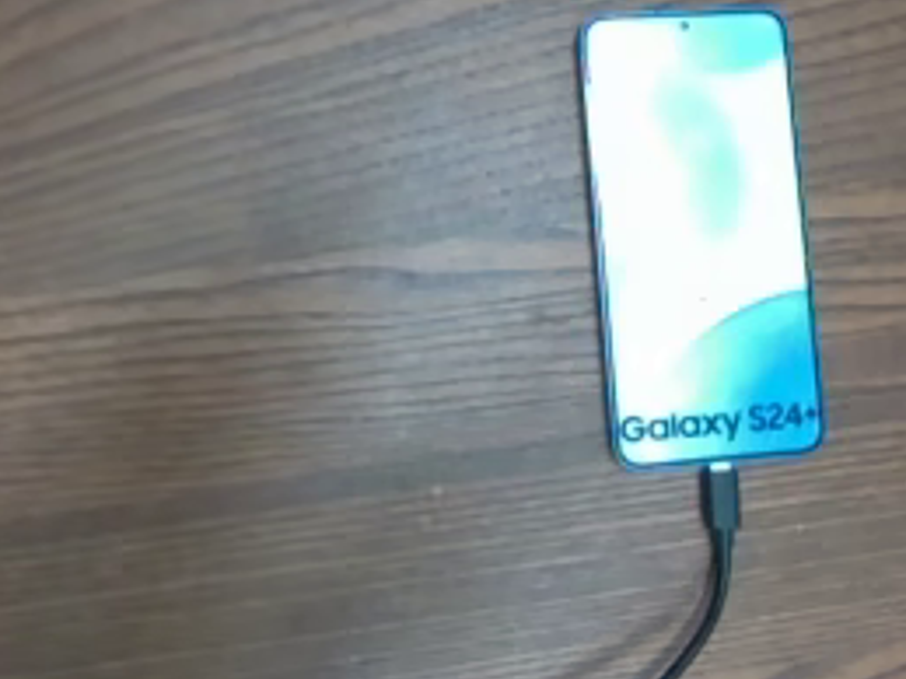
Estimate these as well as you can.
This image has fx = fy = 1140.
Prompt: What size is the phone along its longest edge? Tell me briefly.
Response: Looks like 15.5 centimeters.

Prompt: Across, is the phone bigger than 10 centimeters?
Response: no

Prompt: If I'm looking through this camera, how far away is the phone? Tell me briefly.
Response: Depth: 40.1 centimeters.

